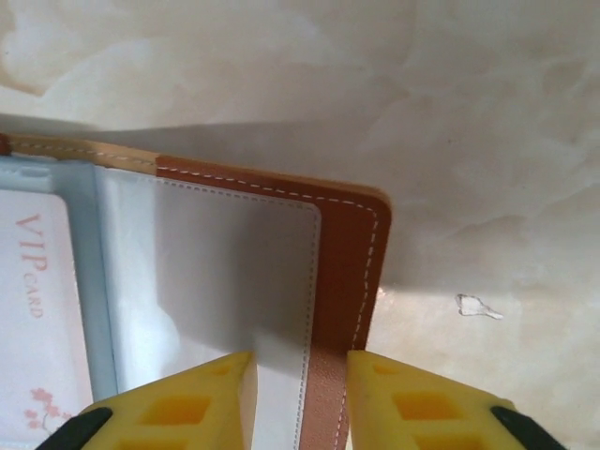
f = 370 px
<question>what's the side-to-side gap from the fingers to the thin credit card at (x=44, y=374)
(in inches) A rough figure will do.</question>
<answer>3 left</answer>
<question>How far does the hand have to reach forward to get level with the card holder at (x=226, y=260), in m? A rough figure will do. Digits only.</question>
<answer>0.02</answer>
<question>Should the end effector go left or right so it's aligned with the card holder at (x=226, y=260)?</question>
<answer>left</answer>
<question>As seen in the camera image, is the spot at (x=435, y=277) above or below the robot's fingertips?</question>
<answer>above</answer>
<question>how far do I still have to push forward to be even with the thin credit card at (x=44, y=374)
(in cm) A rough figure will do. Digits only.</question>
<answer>1</answer>
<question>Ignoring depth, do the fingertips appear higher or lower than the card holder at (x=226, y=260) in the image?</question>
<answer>lower</answer>
